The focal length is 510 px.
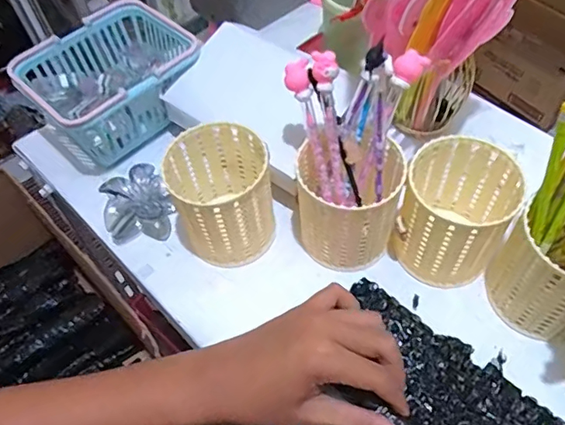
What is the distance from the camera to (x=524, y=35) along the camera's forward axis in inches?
65.81

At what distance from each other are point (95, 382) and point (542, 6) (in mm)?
1795

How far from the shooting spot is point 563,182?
350 millimetres

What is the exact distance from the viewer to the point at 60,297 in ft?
2.544

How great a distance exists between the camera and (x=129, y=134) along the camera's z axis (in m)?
0.518

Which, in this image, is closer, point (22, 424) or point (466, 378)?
point (22, 424)

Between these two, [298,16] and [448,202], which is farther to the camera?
[298,16]

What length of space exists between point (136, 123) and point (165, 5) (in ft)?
3.384

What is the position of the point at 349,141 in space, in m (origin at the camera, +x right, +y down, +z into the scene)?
(0.054, -0.057, 0.405)

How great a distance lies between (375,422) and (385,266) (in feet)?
0.456

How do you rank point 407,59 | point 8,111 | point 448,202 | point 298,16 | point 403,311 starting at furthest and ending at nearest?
point 8,111, point 298,16, point 448,202, point 403,311, point 407,59

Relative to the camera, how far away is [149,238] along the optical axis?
0.475m

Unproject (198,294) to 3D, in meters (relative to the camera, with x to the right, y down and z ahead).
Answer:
(-0.073, 0.071, 0.439)

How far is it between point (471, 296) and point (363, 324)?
12.4 centimetres

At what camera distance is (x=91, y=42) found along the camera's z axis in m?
0.543

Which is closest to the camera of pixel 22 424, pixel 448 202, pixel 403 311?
pixel 22 424

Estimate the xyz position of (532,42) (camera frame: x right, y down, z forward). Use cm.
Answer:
(83.6, -56.8, 167.6)

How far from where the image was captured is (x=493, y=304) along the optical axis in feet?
1.368

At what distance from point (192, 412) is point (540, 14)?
176.8cm

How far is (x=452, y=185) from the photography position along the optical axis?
0.440 m

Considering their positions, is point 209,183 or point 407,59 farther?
point 209,183

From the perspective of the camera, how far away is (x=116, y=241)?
474 millimetres

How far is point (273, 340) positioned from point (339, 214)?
10.5 centimetres
